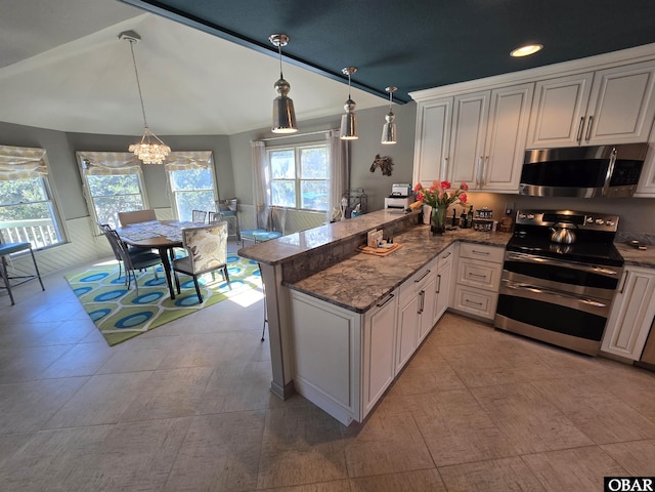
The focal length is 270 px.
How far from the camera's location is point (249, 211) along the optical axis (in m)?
6.45

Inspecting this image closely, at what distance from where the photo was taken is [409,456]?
1573 mm

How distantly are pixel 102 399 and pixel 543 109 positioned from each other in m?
4.32

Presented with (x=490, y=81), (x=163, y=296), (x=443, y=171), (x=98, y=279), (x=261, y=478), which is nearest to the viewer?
(x=261, y=478)

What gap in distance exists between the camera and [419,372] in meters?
2.21

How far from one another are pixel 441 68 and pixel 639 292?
2.33 meters

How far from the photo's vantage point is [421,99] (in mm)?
2998

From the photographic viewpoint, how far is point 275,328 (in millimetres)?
1807

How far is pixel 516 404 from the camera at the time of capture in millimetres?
1904

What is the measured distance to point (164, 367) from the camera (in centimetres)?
234

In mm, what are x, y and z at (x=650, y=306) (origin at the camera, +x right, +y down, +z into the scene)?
(2426, 458, 2027)

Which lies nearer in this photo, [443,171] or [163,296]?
[443,171]

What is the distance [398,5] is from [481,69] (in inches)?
54.3

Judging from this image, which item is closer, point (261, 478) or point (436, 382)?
point (261, 478)

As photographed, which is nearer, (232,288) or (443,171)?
(443,171)

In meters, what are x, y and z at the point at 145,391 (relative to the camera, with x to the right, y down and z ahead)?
(-1.40, 1.12, 2.09)

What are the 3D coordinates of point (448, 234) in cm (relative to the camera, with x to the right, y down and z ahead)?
(128, -12, 285)

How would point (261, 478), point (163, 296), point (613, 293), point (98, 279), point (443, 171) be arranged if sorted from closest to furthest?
point (261, 478)
point (613, 293)
point (443, 171)
point (163, 296)
point (98, 279)

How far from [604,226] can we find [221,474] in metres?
3.50

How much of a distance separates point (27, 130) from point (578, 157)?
714cm

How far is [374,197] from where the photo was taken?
422 cm

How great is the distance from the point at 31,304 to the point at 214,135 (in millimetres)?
4374

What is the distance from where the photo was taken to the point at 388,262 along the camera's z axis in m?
2.03
